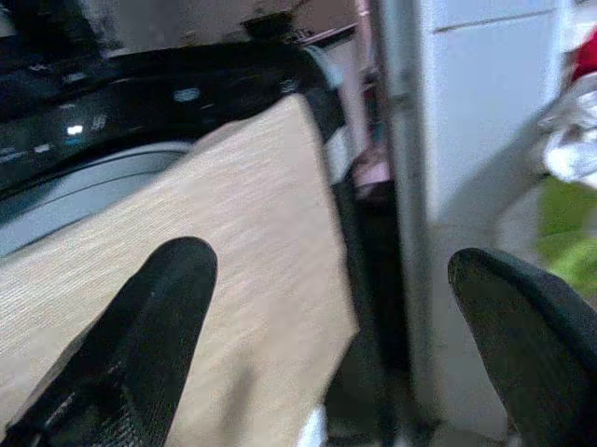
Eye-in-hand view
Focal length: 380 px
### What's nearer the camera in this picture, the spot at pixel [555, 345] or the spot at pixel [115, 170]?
spot at pixel [555, 345]

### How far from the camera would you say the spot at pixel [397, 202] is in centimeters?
60.6

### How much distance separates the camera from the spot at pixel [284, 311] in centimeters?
34.4

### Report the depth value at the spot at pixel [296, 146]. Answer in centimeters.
36.1

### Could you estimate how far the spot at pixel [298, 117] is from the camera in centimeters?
36.7

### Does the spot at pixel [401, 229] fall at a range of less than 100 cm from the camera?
Yep.

